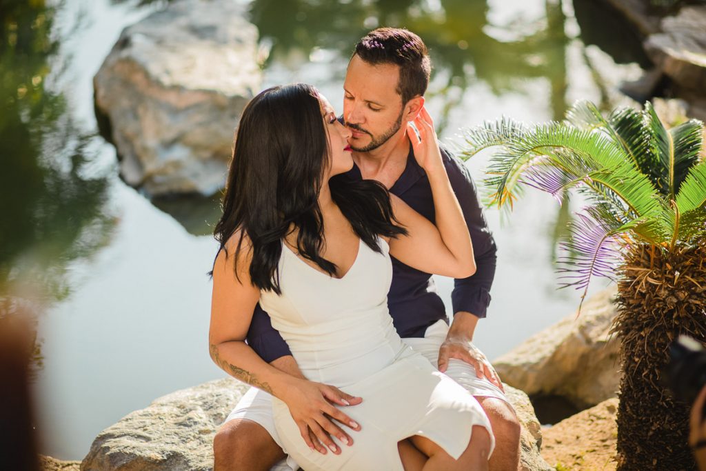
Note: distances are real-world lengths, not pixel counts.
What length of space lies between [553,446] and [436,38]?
7.94 meters

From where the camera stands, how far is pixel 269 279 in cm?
256

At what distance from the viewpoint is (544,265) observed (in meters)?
6.49

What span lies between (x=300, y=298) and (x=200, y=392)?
3.94 feet

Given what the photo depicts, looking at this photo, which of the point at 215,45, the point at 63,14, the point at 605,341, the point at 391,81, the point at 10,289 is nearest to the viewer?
the point at 391,81

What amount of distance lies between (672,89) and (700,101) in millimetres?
649

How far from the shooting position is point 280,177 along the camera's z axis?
264 cm

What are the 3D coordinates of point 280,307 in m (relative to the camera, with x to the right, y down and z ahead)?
(-0.25, 0.25, 2.63)

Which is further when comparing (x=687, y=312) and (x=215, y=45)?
(x=215, y=45)

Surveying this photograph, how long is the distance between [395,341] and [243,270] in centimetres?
62

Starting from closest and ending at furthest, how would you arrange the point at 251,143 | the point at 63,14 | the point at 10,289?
the point at 251,143, the point at 10,289, the point at 63,14

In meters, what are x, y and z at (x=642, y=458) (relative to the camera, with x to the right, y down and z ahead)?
(1.33, 1.02, 3.50)

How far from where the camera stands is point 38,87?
29.8 feet

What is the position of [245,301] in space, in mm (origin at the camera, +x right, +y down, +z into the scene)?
(-369, 224, 2613)

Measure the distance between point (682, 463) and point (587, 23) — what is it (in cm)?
966

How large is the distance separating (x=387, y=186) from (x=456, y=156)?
40cm

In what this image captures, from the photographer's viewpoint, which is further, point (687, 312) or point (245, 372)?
point (687, 312)

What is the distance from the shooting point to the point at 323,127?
2629mm

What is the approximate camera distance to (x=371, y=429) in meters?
2.44

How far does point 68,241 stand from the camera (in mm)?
6574

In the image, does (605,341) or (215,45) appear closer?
(605,341)

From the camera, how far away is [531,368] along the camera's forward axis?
4.68 metres

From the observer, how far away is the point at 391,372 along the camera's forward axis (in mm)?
2594
